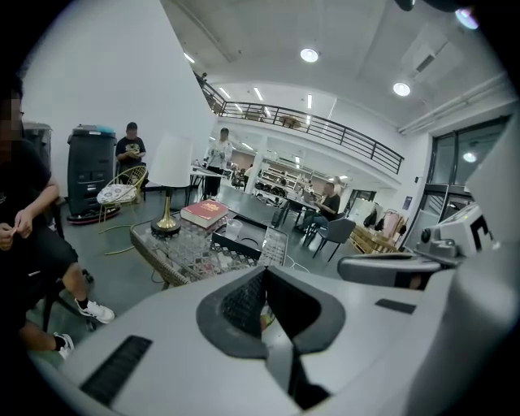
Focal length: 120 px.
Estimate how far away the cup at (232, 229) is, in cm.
50.9
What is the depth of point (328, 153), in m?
3.668
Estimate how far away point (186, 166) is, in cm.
39.0
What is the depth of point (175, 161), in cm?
34.5
